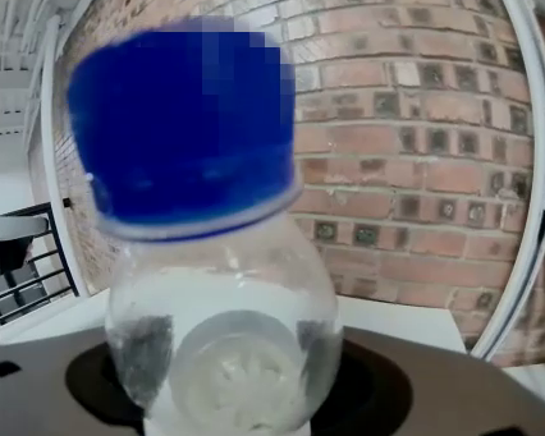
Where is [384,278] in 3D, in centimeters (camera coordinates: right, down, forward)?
(23.9, 12.4, 38.4)

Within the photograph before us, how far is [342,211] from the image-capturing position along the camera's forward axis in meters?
0.387

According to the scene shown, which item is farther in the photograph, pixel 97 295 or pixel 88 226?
pixel 88 226

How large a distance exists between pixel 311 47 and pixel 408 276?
496 millimetres

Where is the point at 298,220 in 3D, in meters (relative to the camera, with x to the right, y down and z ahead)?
(0.057, 0.005, 0.419)

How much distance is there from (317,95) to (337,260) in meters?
0.337

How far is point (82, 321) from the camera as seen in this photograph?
0.911 ft

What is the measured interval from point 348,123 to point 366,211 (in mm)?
169

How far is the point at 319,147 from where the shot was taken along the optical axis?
372mm

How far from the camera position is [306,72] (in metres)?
0.338

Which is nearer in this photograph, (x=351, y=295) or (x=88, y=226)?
(x=351, y=295)

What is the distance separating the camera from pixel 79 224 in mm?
1069

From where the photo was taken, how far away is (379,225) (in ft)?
1.203

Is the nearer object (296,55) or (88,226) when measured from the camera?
(296,55)

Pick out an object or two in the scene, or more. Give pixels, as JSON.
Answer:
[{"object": "bottle", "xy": [221, 322]}]

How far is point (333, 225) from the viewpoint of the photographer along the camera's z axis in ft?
1.312

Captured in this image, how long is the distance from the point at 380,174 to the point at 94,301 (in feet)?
2.378

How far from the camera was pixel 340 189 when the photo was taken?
0.378 m
